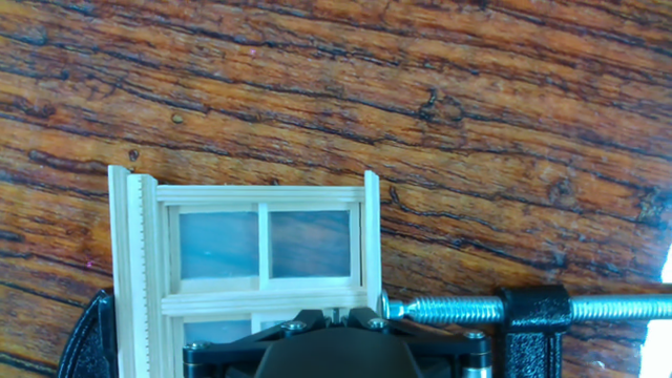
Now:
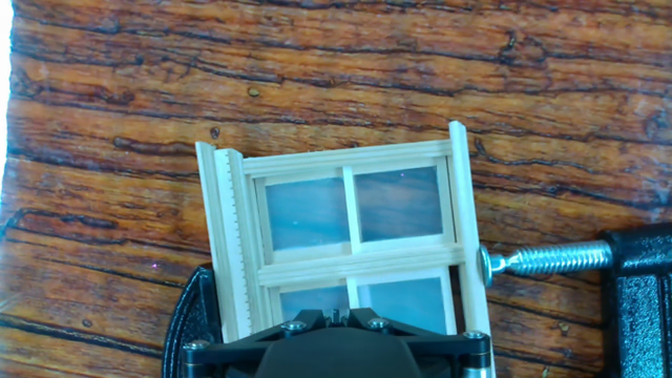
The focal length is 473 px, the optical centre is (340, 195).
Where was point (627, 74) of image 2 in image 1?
[536, 140]
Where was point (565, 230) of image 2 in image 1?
[466, 282]
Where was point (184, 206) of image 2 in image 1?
[94, 226]
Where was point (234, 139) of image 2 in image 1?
[153, 163]
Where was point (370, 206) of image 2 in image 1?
[284, 242]
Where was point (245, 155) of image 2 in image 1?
[160, 182]
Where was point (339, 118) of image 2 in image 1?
[262, 153]
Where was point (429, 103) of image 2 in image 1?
[350, 148]
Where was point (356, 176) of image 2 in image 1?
[271, 213]
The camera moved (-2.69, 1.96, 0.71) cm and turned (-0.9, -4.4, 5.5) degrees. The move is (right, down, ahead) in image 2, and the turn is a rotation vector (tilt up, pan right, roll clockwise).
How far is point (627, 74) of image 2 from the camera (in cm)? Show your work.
Match in image 1: (536, 140)
Lens distortion: small
Without the rotation = (536, 140) rotated by (0.9, 4.4, -5.5) degrees = (574, 109)
Parallax in x = 574 - 627 = -53 px
Pixels from centre = 574 - 340 = 234 px
Depth = (focal length * move right - pixels from centre * move ahead) / parallax = (473 * (-2.69) - 234 * 0.71) / (-53) = (-1272.37 - 166.14) / (-53) = -1438.51 / (-53) = 27.1 cm
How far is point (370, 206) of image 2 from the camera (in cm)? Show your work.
Match in image 1: (284, 242)
Lens distortion: small
Without the rotation = (284, 242) rotated by (0.9, 4.4, -5.5) degrees = (325, 238)
Parallax in x = 325 - 370 = -45 px
Pixels from centre = 325 - 340 = -15 px
Depth = (focal length * move right - pixels from centre * move ahead) / parallax = (473 * (-2.69) - (-15) * 0.71) / (-45) = (-1272.37 - (-10.65)) / (-45) = -1261.72 / (-45) = 28.0 cm
